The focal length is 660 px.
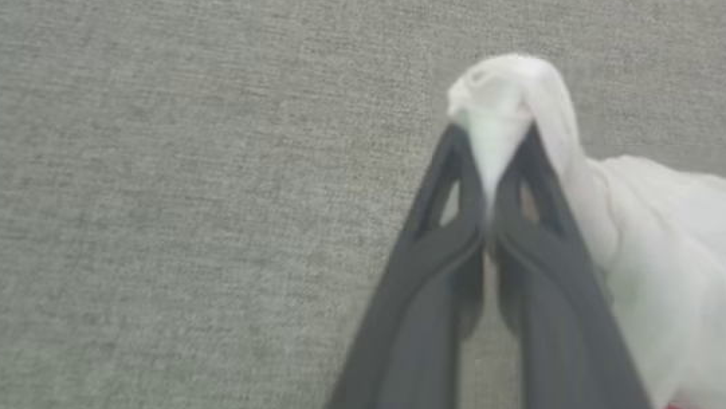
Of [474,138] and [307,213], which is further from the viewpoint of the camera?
[307,213]

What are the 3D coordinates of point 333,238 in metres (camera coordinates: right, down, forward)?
(-0.007, 0.008, 0.176)

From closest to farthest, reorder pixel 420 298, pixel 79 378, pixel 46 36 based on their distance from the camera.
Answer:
pixel 420 298
pixel 79 378
pixel 46 36

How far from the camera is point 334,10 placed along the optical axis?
0.211 m

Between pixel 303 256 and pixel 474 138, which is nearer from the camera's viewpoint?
pixel 474 138

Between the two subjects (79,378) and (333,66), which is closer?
(79,378)

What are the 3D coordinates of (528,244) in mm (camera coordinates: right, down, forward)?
(18, 5, 75)

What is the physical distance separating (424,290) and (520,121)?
1.05 inches

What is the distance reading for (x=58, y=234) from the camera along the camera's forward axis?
173mm

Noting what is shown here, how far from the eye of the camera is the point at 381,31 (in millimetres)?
208

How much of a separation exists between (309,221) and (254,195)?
16 millimetres

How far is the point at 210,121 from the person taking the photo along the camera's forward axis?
188 mm

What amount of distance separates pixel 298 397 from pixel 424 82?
9.3 cm

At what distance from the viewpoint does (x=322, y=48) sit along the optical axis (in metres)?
0.203

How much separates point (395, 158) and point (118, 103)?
0.241ft

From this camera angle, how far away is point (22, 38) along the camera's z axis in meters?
0.198

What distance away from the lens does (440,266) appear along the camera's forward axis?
0.074 meters

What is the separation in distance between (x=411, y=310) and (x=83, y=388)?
0.112 m

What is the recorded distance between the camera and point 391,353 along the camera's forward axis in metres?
0.067

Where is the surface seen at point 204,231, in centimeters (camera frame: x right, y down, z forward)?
(-3.7, 0.5, 17.5)

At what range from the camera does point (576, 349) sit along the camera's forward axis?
65 millimetres

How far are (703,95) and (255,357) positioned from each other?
0.160 meters

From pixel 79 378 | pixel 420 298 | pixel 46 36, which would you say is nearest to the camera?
pixel 420 298
